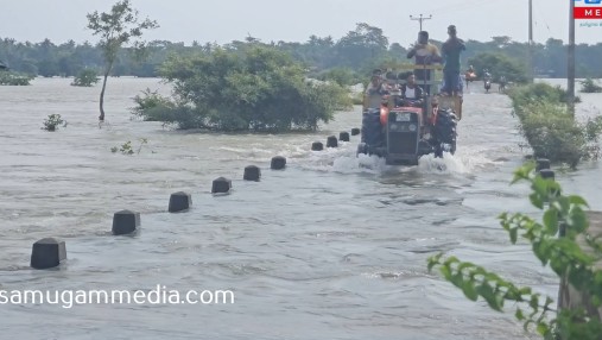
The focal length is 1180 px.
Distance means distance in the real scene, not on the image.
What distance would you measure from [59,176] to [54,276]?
12.3 m

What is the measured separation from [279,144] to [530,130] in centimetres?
842

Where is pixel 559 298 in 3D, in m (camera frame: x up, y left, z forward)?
(-0.82, -1.64, 7.52)

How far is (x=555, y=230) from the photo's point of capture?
3.84 m

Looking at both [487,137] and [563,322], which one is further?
[487,137]

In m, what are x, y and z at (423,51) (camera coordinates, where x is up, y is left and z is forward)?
(2.37, -2.46, 23.78)

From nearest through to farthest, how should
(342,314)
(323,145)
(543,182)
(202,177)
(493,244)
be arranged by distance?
(543,182) < (342,314) < (493,244) < (202,177) < (323,145)

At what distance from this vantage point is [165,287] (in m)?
11.1

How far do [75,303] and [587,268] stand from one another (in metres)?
7.02

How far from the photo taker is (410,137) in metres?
22.9

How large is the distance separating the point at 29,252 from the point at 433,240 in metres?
4.82

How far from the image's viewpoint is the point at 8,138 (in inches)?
1437

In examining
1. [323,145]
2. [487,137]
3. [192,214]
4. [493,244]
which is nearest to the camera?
[493,244]

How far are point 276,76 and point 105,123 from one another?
344 inches

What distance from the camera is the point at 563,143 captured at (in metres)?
27.7

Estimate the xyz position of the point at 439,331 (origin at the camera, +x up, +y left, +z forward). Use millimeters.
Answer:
(-1304, -1126, 9602)

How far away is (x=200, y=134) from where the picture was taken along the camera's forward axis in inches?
1515

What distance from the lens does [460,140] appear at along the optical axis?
120ft

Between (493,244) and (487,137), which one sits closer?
(493,244)

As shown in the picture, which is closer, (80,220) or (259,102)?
(80,220)

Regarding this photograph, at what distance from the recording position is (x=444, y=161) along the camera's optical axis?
23.7m

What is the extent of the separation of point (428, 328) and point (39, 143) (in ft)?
85.9

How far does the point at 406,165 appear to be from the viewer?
78.1 feet
